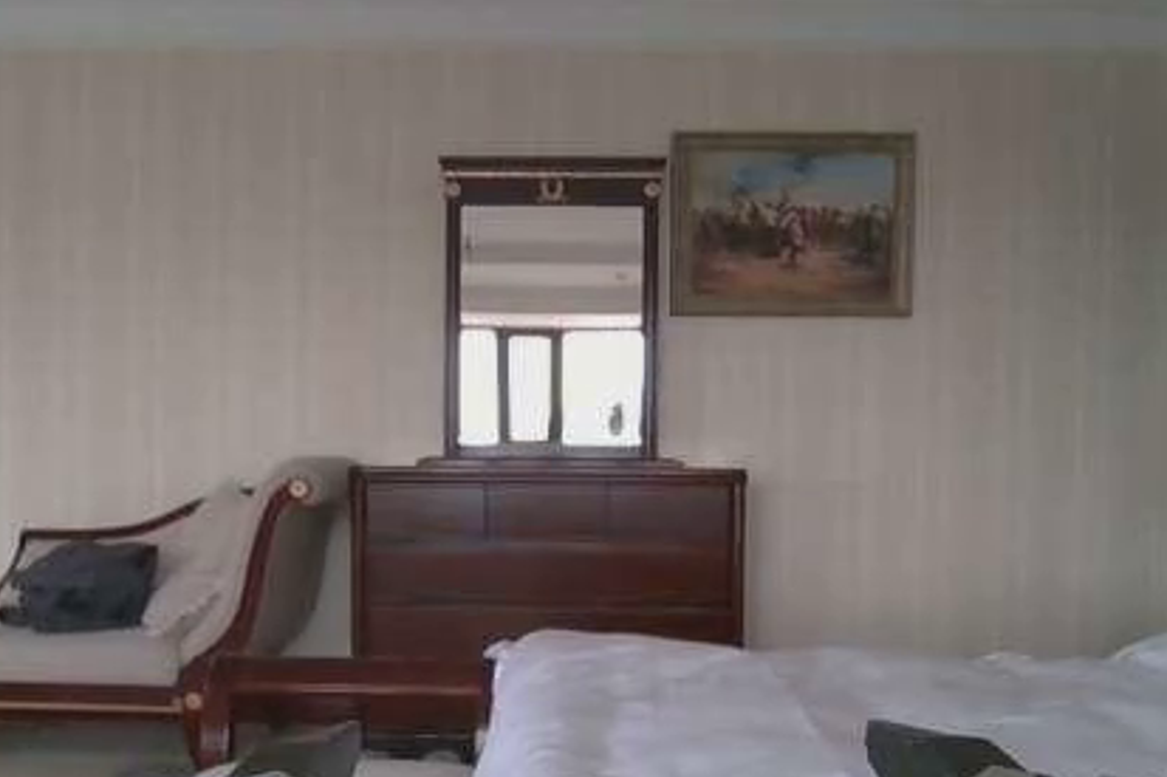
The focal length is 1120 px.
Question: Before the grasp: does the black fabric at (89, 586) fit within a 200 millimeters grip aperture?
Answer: no

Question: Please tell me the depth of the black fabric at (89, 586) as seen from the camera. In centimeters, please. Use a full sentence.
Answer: The depth of the black fabric at (89, 586) is 317.8 centimeters.

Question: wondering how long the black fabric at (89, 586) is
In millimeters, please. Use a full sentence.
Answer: The true length of the black fabric at (89, 586), not its pixel size, is 369 millimeters.

